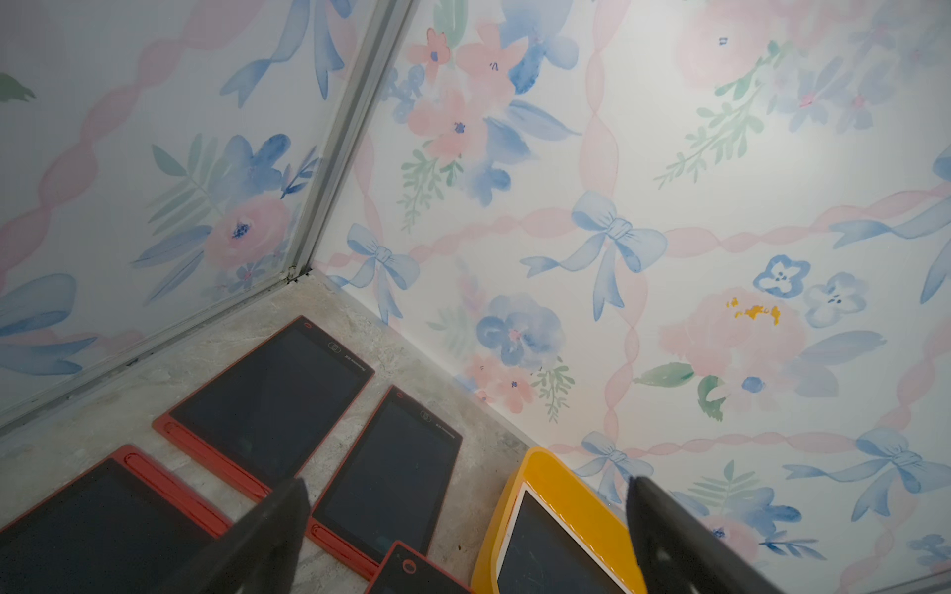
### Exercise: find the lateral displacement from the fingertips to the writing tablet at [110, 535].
Left 290 mm

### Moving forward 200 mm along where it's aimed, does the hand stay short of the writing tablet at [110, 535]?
No

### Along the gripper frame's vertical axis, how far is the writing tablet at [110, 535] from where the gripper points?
Down 191 mm

